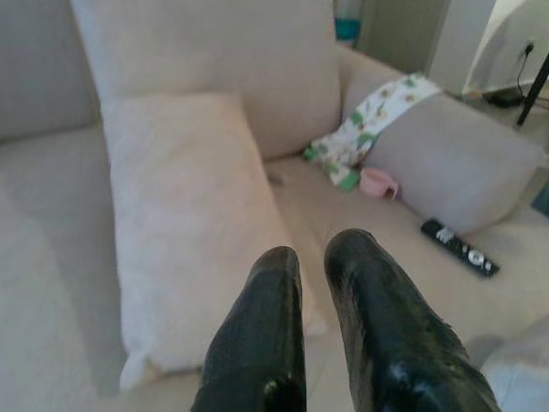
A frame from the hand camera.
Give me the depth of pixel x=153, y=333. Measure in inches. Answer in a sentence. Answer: The camera is 19.2 inches from pixel x=153, y=333.
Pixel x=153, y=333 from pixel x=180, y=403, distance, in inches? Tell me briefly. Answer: roughly 4.1 inches
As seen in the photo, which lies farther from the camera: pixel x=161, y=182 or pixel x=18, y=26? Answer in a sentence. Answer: That's pixel x=18, y=26.
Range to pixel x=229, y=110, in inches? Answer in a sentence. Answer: It's roughly 30.9 inches from the lens.
